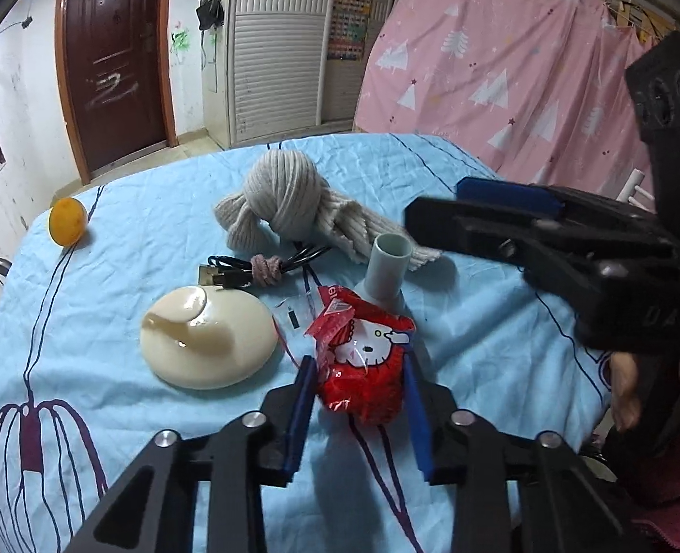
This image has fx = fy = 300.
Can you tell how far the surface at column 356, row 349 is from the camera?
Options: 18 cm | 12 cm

12 cm

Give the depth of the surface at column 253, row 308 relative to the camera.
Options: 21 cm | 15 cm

15 cm

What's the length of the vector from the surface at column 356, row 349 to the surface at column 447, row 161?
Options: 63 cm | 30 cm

30 cm

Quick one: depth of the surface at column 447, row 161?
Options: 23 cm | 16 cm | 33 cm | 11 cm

33 cm

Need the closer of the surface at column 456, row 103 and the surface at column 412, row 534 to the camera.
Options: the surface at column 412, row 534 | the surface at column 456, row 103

the surface at column 412, row 534

